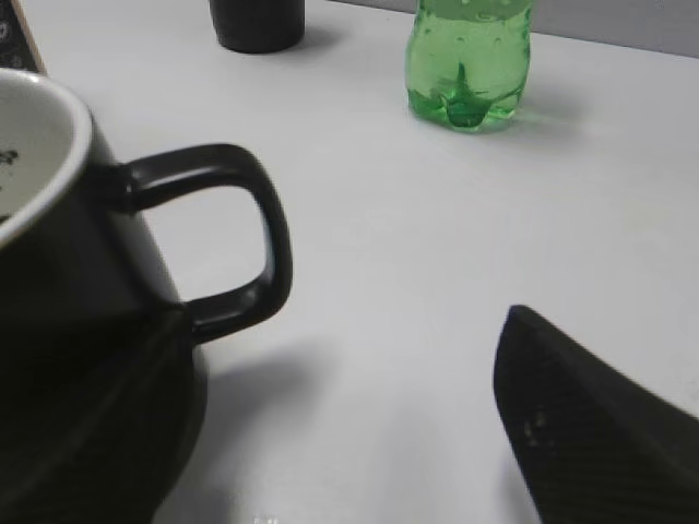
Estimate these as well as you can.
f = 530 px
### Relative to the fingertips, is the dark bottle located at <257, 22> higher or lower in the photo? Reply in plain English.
In the photo, the dark bottle located at <257, 22> appears higher than the fingertips.

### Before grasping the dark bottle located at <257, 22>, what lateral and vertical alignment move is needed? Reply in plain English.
Go 5.0 centimetres to the left and 5.9 centimetres up.

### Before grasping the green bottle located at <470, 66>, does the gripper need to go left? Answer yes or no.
No

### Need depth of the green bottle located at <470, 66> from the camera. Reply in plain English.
I'd estimate 25.0 centimetres.

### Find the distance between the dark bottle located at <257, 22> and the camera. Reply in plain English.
Around 33.2 centimetres.

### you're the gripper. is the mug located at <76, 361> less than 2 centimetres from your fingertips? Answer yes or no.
No

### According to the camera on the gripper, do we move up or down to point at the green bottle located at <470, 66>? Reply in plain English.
Move the hand up.

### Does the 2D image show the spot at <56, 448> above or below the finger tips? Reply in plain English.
The spot at <56, 448> appears below the finger tips in the 2D image.

